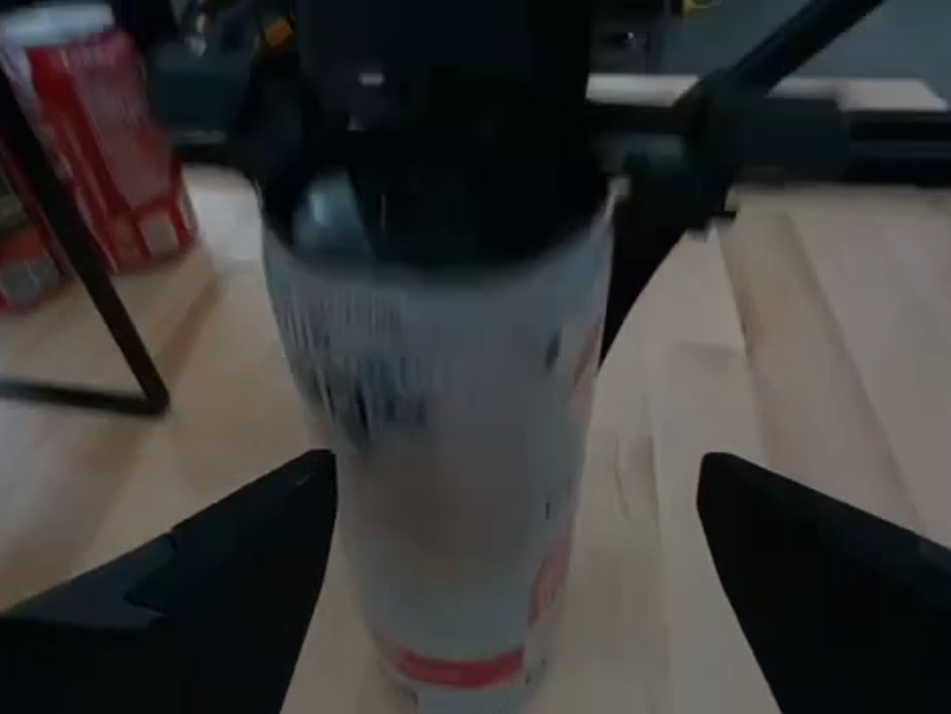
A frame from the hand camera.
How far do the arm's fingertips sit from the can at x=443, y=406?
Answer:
0.8 inches.
